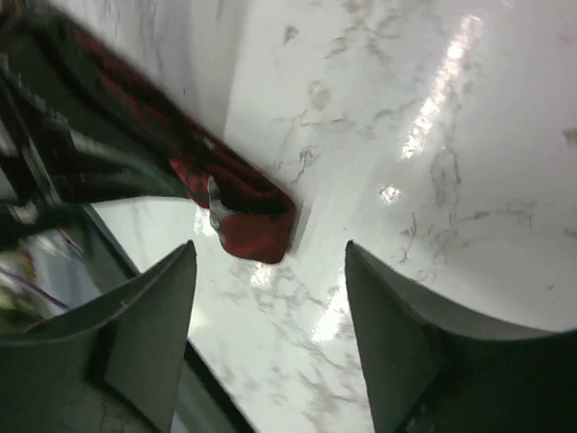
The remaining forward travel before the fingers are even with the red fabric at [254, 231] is 36 mm.
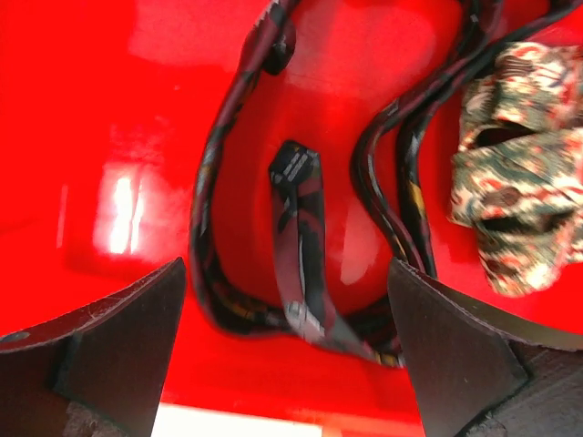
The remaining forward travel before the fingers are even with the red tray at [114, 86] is 111 mm.
